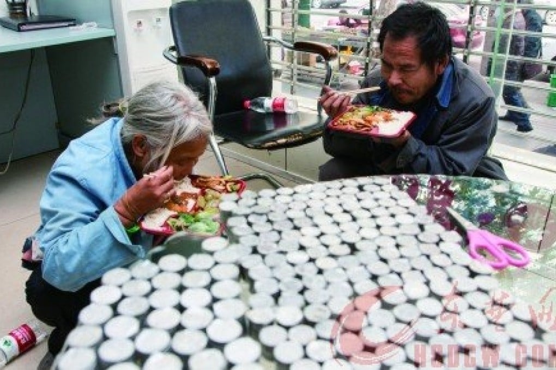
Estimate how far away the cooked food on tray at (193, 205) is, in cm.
106.4
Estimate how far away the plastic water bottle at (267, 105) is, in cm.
224.4
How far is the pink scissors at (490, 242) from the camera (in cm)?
101.0
